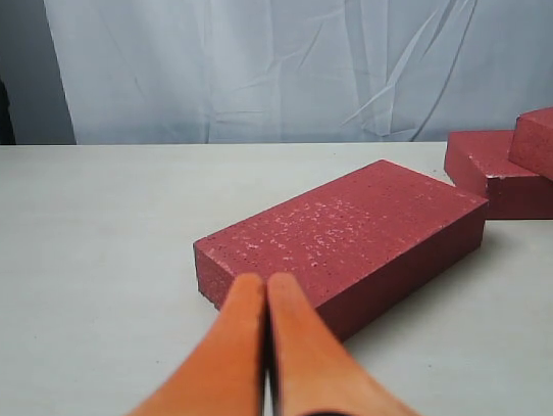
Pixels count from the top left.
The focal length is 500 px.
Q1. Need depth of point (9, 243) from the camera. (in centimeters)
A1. 49 centimeters.

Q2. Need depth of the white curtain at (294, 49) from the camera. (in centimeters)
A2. 68 centimeters.

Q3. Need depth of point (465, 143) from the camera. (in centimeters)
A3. 57 centimeters.

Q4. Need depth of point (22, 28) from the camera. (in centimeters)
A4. 69 centimeters.

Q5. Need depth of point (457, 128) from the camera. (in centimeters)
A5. 73 centimeters.

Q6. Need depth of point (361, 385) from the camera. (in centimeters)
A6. 7 centimeters.

